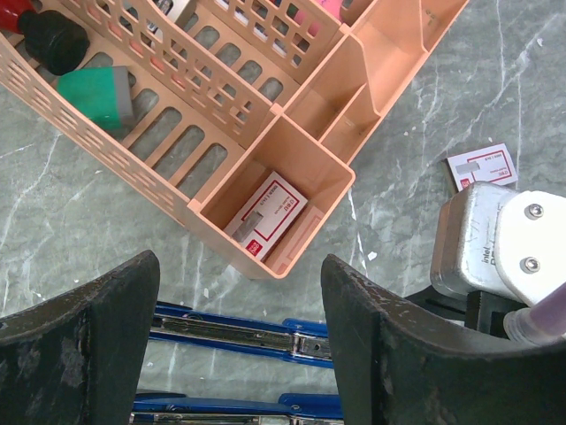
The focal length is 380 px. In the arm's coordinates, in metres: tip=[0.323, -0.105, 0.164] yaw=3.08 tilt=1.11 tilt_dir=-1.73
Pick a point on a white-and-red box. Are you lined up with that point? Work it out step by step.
White-and-red box: pixel (265, 215)
Going straight down, the gripper lands at: (207, 278)
Offset right in the picture: about 0.042 m
Offset up in the picture: about 0.049 m
Picture right, in the arm's axes = (cos(yaw), sin(yaw)) = (cos(3.08), sin(3.08)) = (-0.998, 0.062)
Picture up, in the arm's axes = (-sin(yaw), cos(yaw)) = (-0.062, -0.998)
Move = offset right * picture right + offset up * picture up = 0.042 * (-0.998, 0.062) + 0.049 * (-0.062, -0.998) = (-0.045, -0.046) m
New position = tip + move = (0.323, -0.105) + (-0.045, -0.046) = (0.278, -0.151) m
Distance to move = sqrt((-0.045)^2 + (-0.046)^2) = 0.064 m
Lined up (within 0.02 m)? 0.064 >= 0.02, so no
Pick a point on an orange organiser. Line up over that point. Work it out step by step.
Orange organiser: pixel (313, 168)
Going straight down, the gripper lands at: (207, 278)
Offset right in the picture: about 0.067 m
Offset up in the picture: about 0.074 m
Picture right, in the arm's axes = (cos(yaw), sin(yaw)) = (cos(3.08), sin(3.08)) = (-0.998, 0.062)
Picture up, in the arm's axes = (-sin(yaw), cos(yaw)) = (-0.062, -0.998)
Move = offset right * picture right + offset up * picture up = 0.067 * (-0.998, 0.062) + 0.074 * (-0.062, -0.998) = (-0.071, -0.070) m
New position = tip + move = (0.323, -0.105) + (-0.071, -0.070) = (0.252, -0.175) m
Distance to move = sqrt((-0.071)^2 + (-0.070)^2) = 0.100 m
Lined up to begin with (within 0.02 m)? 0.100 >= 0.02, so no
